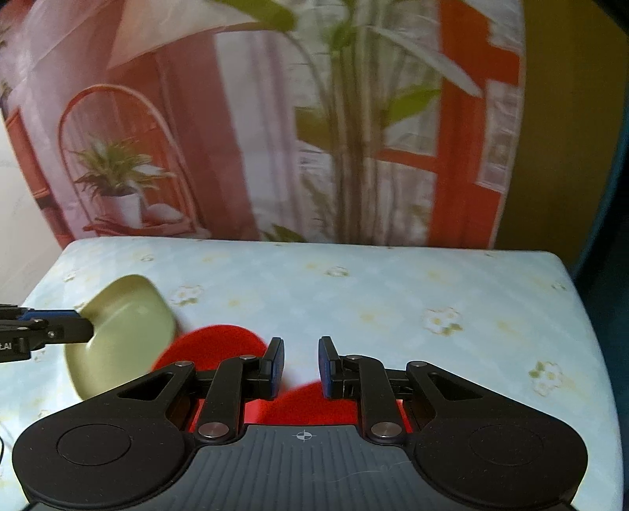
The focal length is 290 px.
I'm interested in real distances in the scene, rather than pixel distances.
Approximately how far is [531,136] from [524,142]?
0.014m

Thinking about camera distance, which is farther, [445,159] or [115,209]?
[115,209]

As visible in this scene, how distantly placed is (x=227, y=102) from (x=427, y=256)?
350 millimetres

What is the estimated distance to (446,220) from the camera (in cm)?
37.8

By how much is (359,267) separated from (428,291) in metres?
0.093

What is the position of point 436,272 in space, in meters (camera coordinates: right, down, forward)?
(0.169, -0.003, 0.341)

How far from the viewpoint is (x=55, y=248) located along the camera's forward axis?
0.805m

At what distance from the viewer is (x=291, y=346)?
28.9 centimetres

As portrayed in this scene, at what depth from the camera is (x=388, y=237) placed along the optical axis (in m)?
0.431

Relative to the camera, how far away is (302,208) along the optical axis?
452 mm

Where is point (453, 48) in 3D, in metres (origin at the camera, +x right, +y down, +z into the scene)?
(0.172, -0.258, 0.223)

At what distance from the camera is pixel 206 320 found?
0.328 meters

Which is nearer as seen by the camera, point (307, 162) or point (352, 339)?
point (352, 339)

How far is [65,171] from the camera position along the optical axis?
53.1cm

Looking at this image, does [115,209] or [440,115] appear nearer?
[440,115]

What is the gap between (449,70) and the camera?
0.245 metres

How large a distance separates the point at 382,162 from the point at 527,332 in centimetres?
27.6
